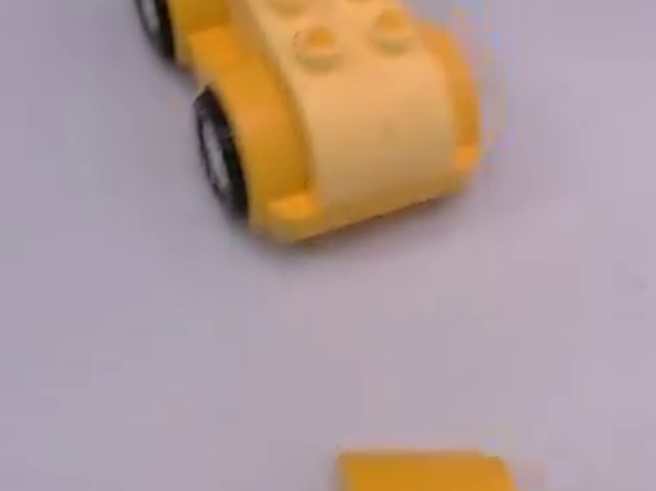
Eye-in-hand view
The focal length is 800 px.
Camera-to-pixel (314, 355) range?
=> 174 millimeters.
Where in the image do you see the car, and how far from the camera (in millimetres)?
=> (306, 47), 161 millimeters
How far from pixel (78, 233) is pixel (363, 288)?
=> 64 millimeters.
